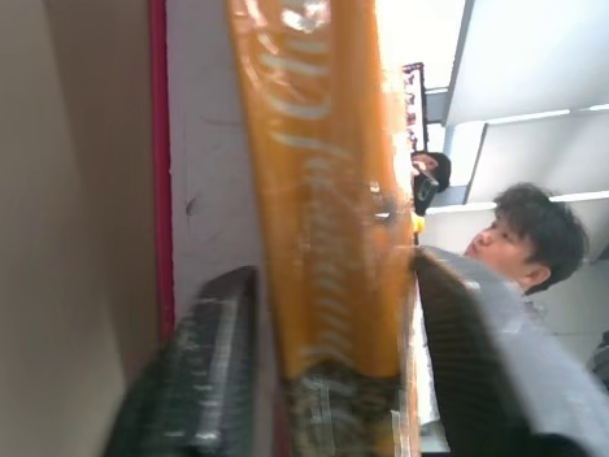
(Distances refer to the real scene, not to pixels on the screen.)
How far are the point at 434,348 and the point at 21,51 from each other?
3.49 inches

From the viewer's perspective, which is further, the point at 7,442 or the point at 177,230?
the point at 177,230

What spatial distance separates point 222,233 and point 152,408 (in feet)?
0.16

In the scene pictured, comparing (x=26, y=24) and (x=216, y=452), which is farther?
(x=26, y=24)

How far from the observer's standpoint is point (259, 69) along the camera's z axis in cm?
8.5

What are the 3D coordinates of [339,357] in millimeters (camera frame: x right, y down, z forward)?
(6, 23, 89)

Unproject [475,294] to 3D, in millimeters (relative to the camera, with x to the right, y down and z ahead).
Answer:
(26, 10, 77)

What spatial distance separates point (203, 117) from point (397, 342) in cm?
6.3

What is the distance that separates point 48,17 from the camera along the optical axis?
0.10m

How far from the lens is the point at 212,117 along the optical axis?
0.11 m

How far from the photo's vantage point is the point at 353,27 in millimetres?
82

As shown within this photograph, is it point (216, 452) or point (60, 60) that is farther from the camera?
point (60, 60)

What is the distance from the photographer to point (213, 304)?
8.2 centimetres

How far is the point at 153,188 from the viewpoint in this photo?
0.12m

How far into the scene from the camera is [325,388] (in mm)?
90

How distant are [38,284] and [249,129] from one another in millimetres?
45

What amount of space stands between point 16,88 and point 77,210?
2.4cm

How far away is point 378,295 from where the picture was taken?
8.7cm

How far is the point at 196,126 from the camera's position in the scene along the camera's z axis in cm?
11.3

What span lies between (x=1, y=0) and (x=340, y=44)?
2.26 inches

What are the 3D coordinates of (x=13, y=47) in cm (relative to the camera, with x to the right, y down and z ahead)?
(-5.0, -3.1, 8.7)
